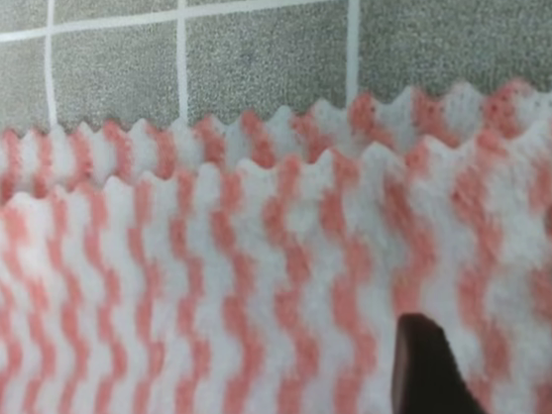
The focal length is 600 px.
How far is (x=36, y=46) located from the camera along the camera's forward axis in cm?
18.7

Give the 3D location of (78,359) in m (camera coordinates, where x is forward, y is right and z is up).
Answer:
(0.183, -0.060, -0.047)

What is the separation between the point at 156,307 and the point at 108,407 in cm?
3.6

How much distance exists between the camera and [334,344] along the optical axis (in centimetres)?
14.5

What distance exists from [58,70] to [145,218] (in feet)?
0.179

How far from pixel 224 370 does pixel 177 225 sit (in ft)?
0.135

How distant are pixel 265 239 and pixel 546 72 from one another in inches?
2.85

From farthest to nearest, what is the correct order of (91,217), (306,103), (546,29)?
(91,217)
(306,103)
(546,29)

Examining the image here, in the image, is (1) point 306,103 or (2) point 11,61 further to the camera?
(2) point 11,61

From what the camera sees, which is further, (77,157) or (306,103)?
(77,157)

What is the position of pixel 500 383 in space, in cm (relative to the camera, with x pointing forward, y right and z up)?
(12.7, 4.7, -3.7)

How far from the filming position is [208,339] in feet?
0.529

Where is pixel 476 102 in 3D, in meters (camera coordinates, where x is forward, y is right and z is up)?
(0.130, 0.042, 0.022)

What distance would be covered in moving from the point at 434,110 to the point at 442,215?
0.91 inches

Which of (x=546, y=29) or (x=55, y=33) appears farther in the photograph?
(x=55, y=33)

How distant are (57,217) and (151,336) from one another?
0.047 meters

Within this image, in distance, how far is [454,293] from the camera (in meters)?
0.131

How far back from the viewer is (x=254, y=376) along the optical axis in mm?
155

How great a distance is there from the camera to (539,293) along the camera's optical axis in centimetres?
12.4

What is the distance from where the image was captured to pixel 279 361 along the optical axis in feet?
0.497

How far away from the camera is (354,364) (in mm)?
143

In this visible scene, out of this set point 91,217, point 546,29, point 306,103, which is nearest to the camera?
point 546,29

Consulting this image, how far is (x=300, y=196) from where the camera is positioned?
0.480ft
